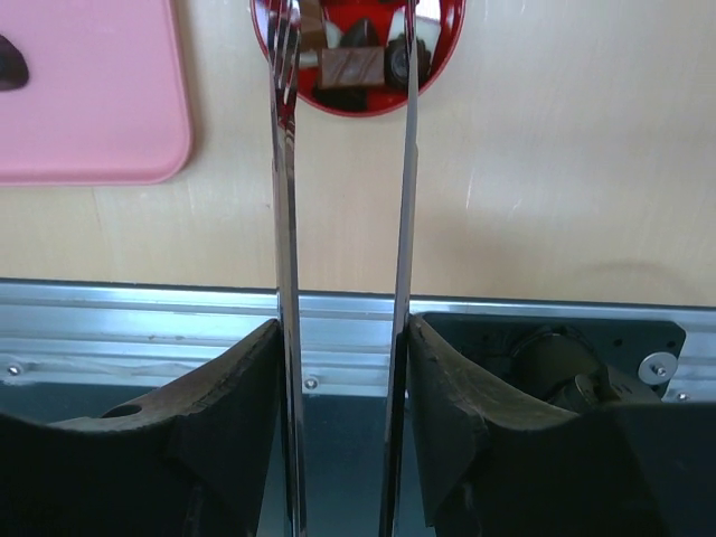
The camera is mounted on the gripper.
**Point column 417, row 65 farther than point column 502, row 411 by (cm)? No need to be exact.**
16

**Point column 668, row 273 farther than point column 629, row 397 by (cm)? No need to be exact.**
7

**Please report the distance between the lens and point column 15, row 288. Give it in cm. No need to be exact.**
33

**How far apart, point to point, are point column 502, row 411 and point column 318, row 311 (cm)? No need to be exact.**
26

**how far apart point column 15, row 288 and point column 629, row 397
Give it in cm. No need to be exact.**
42

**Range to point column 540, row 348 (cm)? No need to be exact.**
31

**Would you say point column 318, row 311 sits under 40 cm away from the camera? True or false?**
true

